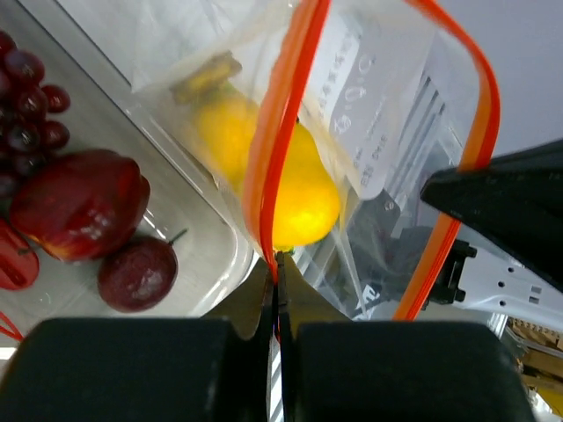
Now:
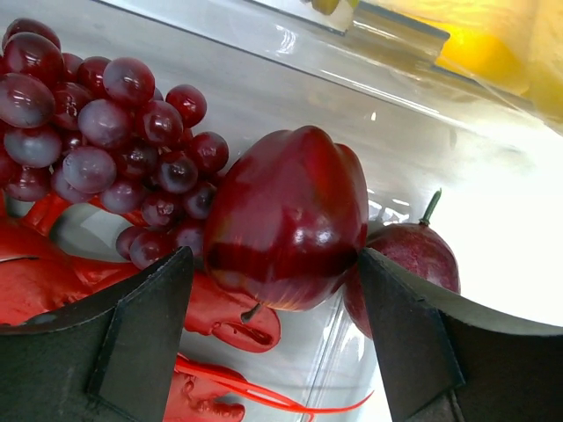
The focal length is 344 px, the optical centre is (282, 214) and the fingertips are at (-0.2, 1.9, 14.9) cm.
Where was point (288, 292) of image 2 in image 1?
[68, 242]
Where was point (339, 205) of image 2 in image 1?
[125, 210]
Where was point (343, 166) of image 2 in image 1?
[139, 190]
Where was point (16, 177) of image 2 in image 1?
out of view
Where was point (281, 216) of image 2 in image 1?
[86, 198]
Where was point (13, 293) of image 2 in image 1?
out of view
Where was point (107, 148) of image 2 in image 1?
out of view
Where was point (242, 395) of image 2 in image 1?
out of view
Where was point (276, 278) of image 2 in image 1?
[65, 230]
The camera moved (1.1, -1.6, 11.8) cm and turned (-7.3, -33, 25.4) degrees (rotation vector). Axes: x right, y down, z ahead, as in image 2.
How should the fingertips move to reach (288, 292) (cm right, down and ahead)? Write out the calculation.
In image 1: (68, 242)
Lens distortion: small
Without the rotation = (68, 242) rotated by (7.3, 33, -25.4) degrees = (302, 233)
Disparity in y = 233 − 292 = -59 px
Pixels from centre = 233 − 214 = 19 px
Depth = (focal length × move down − pixels from centre × move ahead) / disparity = (344 × (-1.6) − 19 × 11.8) / (-59) = (-550.4 − 224.2) / (-59) = -774.6 / (-59) = 13.1 cm
Right of the camera = (x − centre x) × depth / focal length = (288 − 282) × 13.1 / 344 = 0.2 cm
Down from the camera = (y − centre y) × depth / focal length = (292 − 214) × 13.1 / 344 = 3.0 cm
Offset = (right, down, depth) − fingertips = (0.2, 3.0, 13.1) − (-0.2, 1.9, 14.9) = (0.4, 1.1, -1.8) cm
Would the fingertips close on that exact spot? yes
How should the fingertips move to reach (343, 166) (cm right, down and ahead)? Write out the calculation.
In image 1: (139, 190)
Lens distortion: small, but there's too little parallax to triangulate reliably
Estimated depth ≈ 14.7 cm
Right of the camera = (x − centre x) × depth / focal length = (343 − 282) × 14.7 / 344 = 2.6 cm
Down from the camera = (y − centre y) × depth / focal length = (166 − 214) × 14.7 / 344 = -2.1 cm
Offset = (right, down, depth) − fingertips = (2.6, -2.1, 14.7) − (-0.2, 1.9, 14.9) = (2.8, -4.0, -0.2) cm
Would the fingertips close on that exact spot? no
